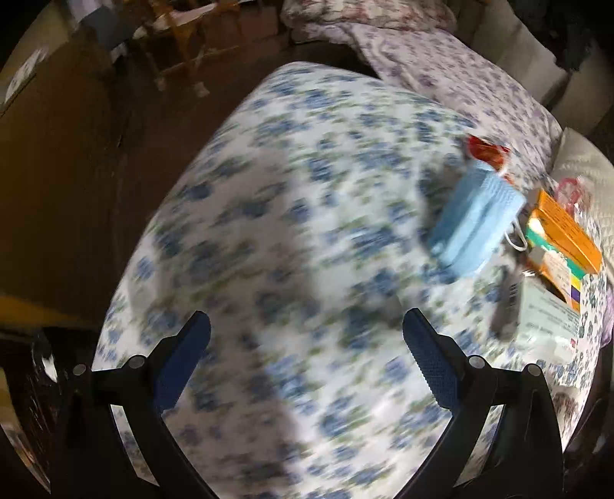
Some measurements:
### Checking: how far is the red snack wrapper near (487, 151) from my camera right now?
[A] 13 cm
[B] 23 cm
[A]

### Depth reading at the blue face mask near (476, 222)?
[A] 16 cm
[B] 10 cm
[B]

### Now find how far the red snack wrapper near (487, 151) is from point (438, 416).
[A] 19 cm
[B] 5 cm
[C] 9 cm
[A]

### What's the camera depth reading for point (326, 226)?
[A] 8 cm
[B] 14 cm
[C] 5 cm
[B]

### Where along the depth axis is point (139, 118), counting from the camera?
[A] 189 cm
[B] 381 cm
[C] 93 cm
[C]

### how far apart point (186, 220) and the blue face mask near (476, 222)
[A] 17 cm
[B] 30 cm
[A]

### What depth does the camera see point (257, 296) at?
[A] 6 cm
[B] 3 cm
[C] 1 cm
[D] 13 cm
[D]

